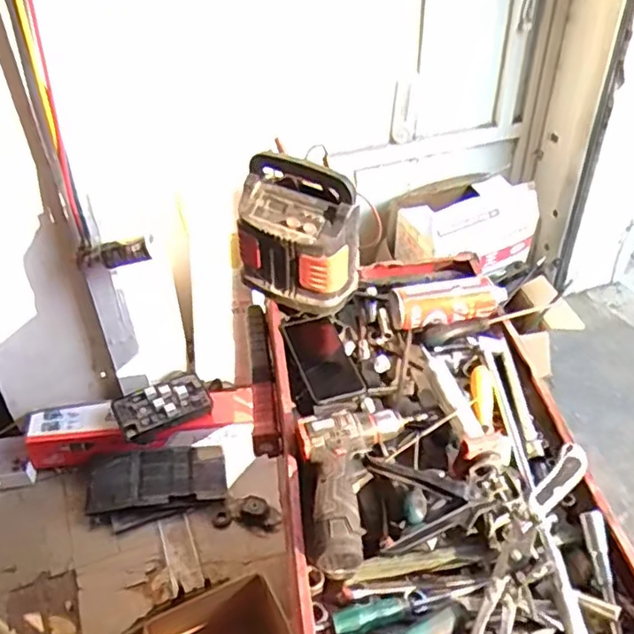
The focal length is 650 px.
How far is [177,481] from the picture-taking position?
1.65 metres

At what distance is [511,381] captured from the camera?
0.92 meters

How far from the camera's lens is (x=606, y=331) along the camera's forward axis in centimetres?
211.5

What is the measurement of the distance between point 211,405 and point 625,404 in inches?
47.79

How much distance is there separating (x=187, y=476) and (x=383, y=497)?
0.97 meters

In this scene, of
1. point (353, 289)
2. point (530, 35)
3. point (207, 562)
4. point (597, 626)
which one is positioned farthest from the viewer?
point (530, 35)

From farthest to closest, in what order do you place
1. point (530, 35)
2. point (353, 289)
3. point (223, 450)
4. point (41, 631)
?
point (530, 35)
point (223, 450)
point (41, 631)
point (353, 289)

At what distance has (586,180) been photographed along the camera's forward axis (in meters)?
2.01

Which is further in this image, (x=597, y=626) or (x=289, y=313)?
(x=289, y=313)

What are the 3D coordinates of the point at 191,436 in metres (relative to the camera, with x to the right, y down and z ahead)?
(-0.334, 0.317, 1.728)

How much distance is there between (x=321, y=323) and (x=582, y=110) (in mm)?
1336

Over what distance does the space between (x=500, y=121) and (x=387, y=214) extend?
1.616 ft

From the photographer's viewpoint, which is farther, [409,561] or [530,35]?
[530,35]

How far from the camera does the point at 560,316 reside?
1.84 meters

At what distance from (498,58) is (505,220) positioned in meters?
0.55

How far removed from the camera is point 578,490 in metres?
0.78

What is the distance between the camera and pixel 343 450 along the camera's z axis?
2.619 ft

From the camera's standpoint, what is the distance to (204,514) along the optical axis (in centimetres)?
162.8

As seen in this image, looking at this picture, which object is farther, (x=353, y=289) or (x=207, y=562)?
(x=207, y=562)

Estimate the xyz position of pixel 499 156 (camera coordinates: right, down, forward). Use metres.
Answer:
(0.610, -0.536, 2.164)

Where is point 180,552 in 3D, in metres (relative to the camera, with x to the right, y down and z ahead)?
(-0.332, 0.572, 1.575)

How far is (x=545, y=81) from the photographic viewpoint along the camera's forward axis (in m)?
2.04

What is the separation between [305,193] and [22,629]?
1157 mm
